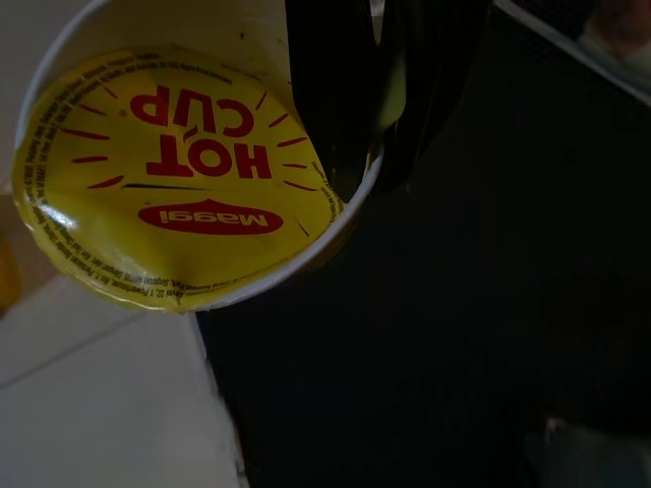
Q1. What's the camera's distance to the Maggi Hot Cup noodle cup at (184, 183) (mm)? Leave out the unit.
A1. 110

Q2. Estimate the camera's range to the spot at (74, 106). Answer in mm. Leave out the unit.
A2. 102

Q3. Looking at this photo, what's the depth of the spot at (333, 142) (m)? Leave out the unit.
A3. 0.078

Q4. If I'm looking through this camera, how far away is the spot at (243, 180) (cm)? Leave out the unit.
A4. 11.7

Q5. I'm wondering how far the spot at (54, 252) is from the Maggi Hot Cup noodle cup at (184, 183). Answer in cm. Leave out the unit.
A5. 3.5

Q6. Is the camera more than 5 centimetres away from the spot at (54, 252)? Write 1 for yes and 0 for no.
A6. 1

